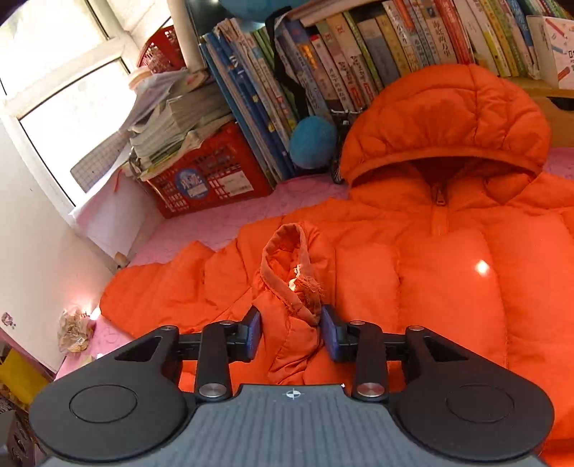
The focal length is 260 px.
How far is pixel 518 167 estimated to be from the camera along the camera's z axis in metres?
0.167

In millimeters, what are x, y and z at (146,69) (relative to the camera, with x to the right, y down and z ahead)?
(-272, -327, 363)

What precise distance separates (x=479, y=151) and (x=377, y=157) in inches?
3.85

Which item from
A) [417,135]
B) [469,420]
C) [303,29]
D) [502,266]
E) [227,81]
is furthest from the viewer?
[227,81]

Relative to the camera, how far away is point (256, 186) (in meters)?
0.450

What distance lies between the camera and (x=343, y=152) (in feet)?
0.918

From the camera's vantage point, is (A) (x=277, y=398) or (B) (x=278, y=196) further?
(B) (x=278, y=196)

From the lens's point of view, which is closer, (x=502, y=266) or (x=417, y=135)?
(x=502, y=266)

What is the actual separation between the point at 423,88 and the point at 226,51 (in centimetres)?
27.1

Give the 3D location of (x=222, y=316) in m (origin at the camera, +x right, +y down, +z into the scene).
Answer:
(-0.062, 0.061, 0.224)

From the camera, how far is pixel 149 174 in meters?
0.416

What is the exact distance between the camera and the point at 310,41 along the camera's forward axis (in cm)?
28.2

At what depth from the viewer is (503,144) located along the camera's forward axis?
16.0 centimetres

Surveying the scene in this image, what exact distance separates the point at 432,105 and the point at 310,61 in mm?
205

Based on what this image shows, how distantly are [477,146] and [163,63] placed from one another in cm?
48.2

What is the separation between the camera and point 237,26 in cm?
27.4

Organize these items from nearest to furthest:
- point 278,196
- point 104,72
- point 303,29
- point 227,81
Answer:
point 303,29, point 227,81, point 278,196, point 104,72

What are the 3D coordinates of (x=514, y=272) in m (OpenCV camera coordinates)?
(0.140, 0.016, 0.127)

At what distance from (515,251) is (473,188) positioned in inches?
3.06

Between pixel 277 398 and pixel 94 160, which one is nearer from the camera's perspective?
pixel 277 398

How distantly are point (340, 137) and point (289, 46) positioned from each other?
152 mm

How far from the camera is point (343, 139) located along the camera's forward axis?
34.7cm

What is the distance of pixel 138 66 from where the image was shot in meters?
0.370
